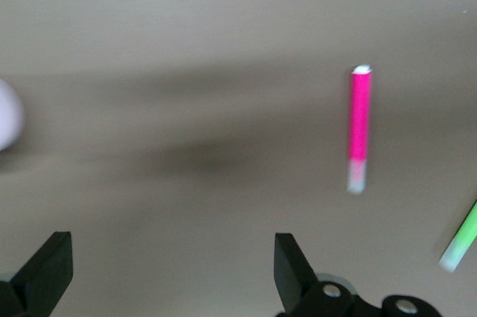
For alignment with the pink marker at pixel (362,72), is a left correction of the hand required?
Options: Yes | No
No
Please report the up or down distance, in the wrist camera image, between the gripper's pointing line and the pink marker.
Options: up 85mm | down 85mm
up 85mm
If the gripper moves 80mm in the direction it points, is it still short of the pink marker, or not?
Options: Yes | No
Yes
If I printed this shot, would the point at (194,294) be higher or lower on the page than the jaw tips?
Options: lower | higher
lower
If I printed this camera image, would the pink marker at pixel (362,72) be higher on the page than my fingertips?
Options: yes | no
yes
